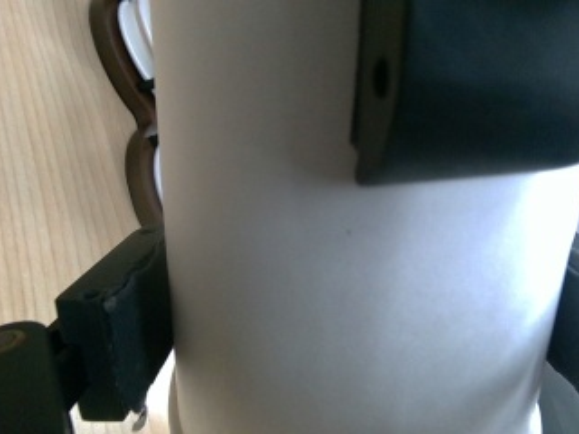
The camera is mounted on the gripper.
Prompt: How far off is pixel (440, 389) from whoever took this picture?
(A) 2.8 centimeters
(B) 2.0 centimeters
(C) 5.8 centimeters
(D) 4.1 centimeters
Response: (C) 5.8 centimeters

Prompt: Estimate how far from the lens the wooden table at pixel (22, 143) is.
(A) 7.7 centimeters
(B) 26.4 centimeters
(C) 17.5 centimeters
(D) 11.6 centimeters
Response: (C) 17.5 centimeters

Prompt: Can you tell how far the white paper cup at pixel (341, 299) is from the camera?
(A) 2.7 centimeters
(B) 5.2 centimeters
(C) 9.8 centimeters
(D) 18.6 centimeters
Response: (B) 5.2 centimeters

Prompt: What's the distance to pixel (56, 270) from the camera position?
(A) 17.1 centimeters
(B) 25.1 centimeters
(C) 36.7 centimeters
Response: (A) 17.1 centimeters

